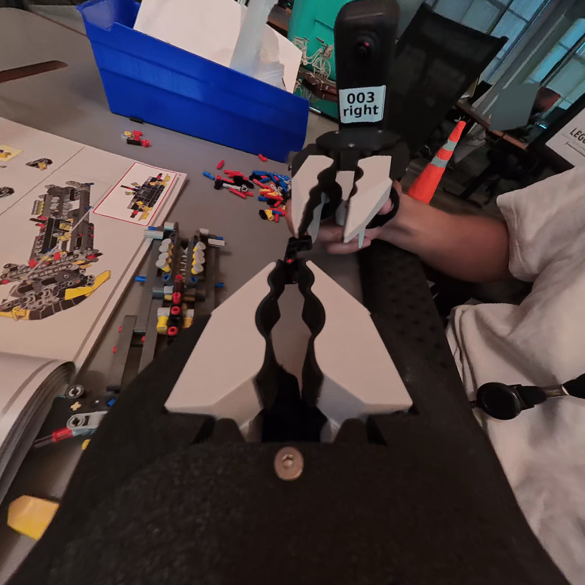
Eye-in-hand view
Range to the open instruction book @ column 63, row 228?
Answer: 216 mm
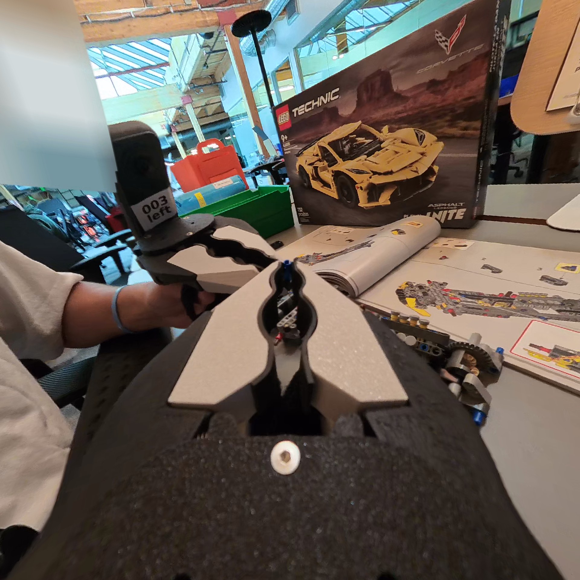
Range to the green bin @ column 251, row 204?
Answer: 566 mm
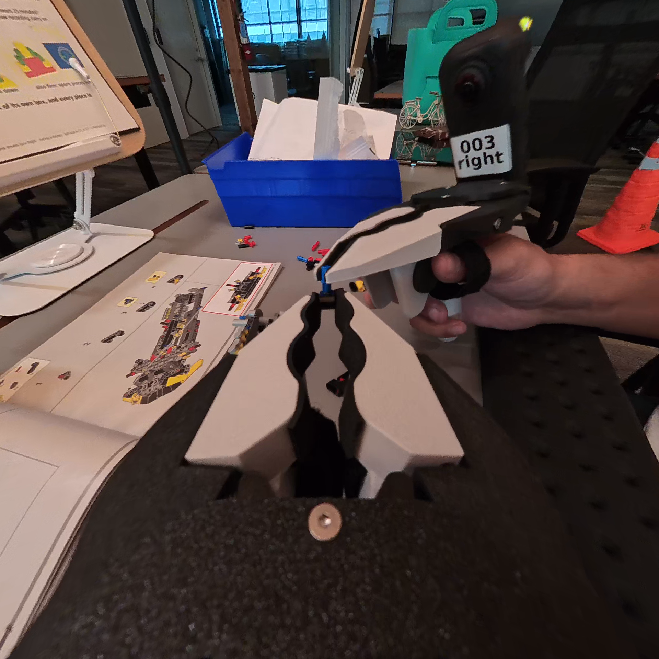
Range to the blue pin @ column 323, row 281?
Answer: 141 mm
